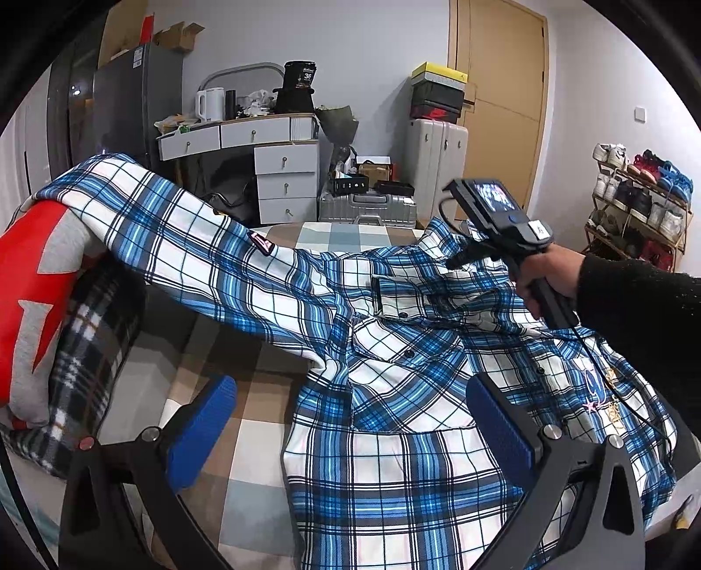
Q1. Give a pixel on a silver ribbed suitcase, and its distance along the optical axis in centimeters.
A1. (367,209), 117.5 cm

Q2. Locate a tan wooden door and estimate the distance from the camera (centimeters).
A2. (500,105), 131.8 cm

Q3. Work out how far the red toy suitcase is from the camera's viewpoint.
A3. I'd need a view that shows the red toy suitcase, and this one doesn't.

